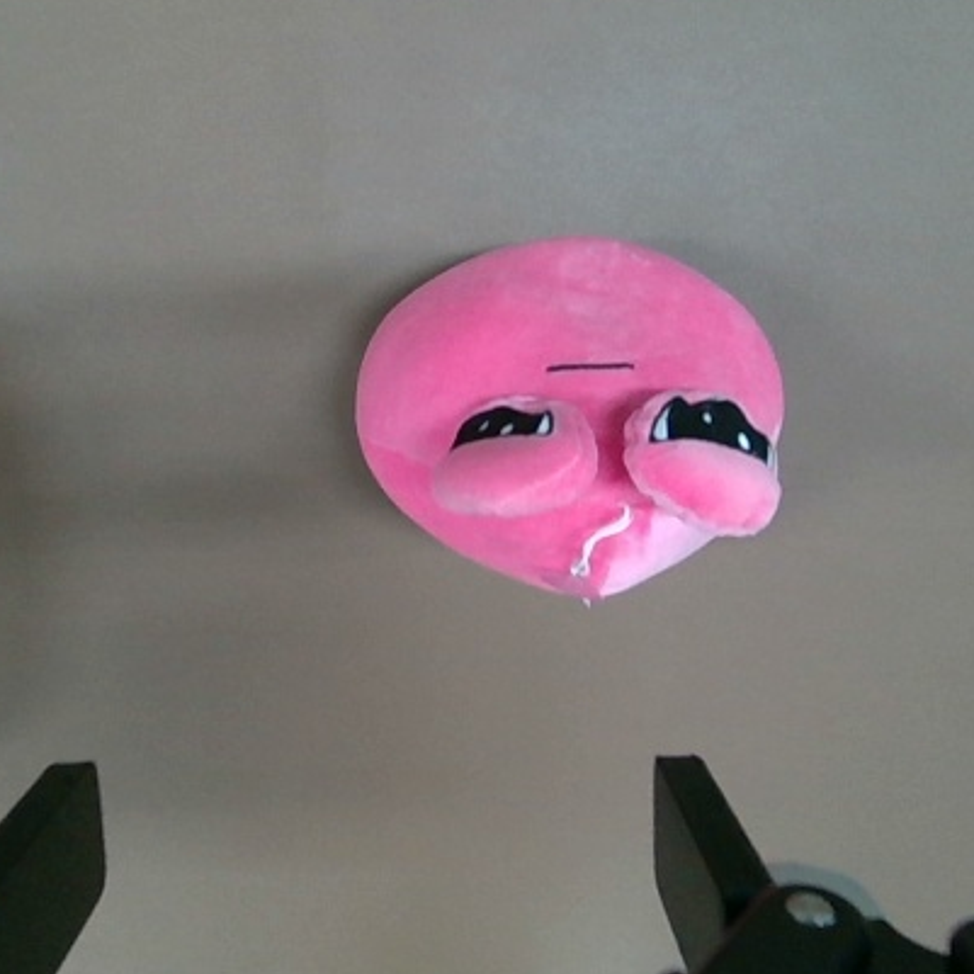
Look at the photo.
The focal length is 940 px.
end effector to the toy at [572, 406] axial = 19.0 centimetres
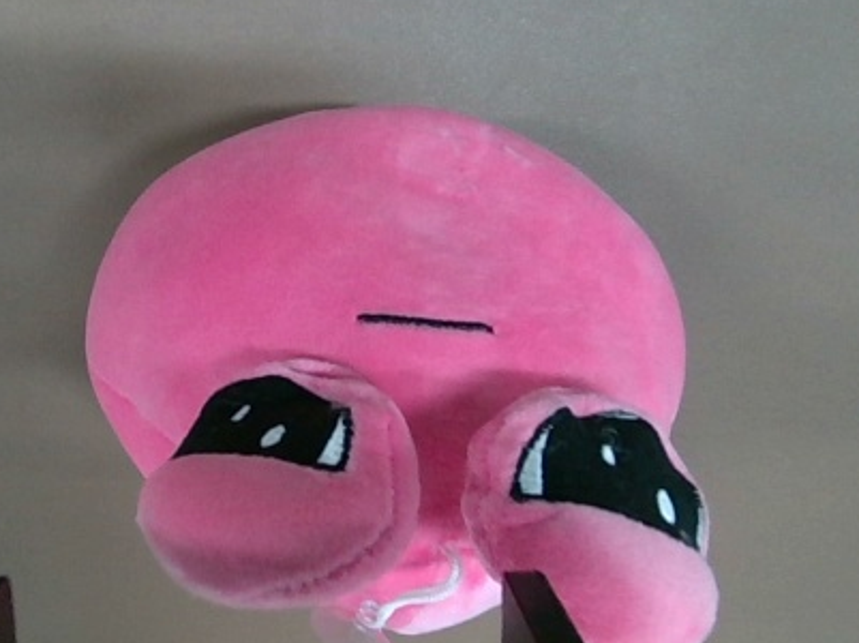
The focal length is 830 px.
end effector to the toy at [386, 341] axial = 4.4 centimetres
